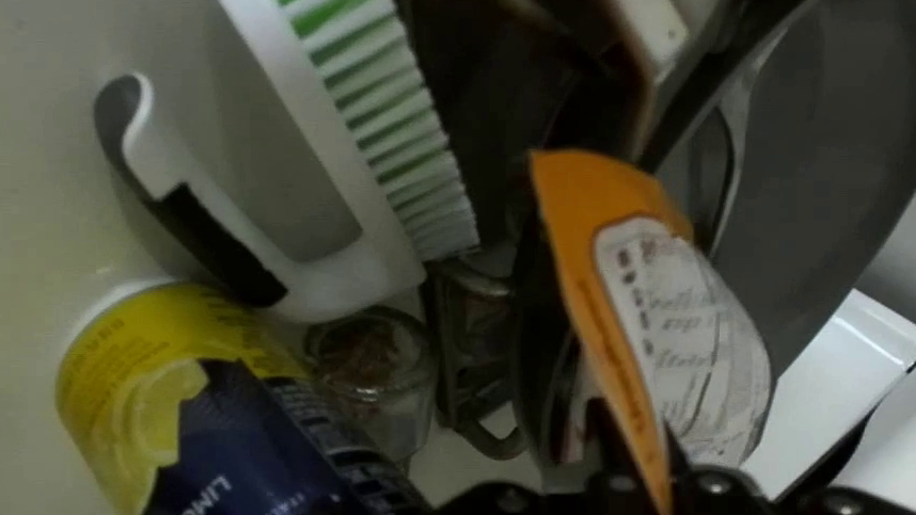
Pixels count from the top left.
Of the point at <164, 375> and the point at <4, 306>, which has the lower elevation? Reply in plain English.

It's the point at <4, 306>.

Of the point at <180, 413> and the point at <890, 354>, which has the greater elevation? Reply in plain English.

It's the point at <890, 354>.

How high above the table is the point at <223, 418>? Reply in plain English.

Its height is 5.2 cm.

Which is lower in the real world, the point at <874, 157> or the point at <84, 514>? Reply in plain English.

It's the point at <84, 514>.

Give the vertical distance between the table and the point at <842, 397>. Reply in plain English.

Its height is 8.2 cm.

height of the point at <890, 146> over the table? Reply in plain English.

It's 6.7 cm up.

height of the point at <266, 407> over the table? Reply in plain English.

Its height is 5.4 cm.

